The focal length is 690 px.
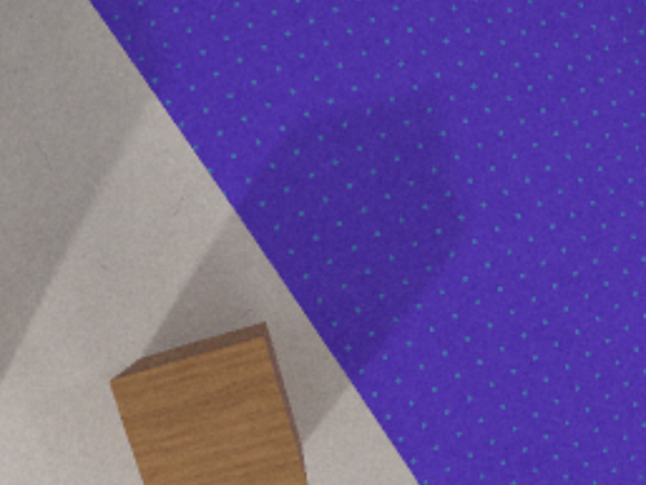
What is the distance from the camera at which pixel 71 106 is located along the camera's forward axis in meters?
0.227

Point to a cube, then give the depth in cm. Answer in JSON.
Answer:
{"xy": [212, 425], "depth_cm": 18.3}

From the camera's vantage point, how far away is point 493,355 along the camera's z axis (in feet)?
0.772

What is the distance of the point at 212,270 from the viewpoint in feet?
0.751

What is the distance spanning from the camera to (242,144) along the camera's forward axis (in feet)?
0.758

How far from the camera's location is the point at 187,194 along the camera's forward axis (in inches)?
9.02

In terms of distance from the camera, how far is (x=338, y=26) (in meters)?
0.234
